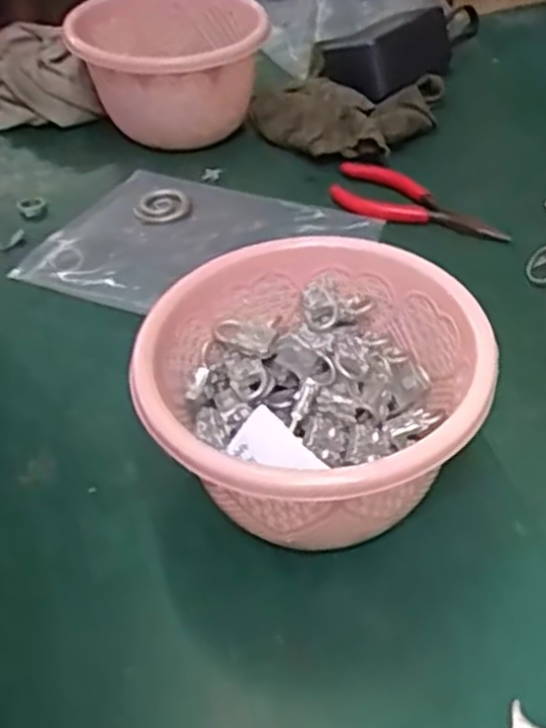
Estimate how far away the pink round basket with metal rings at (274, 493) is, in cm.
36.2
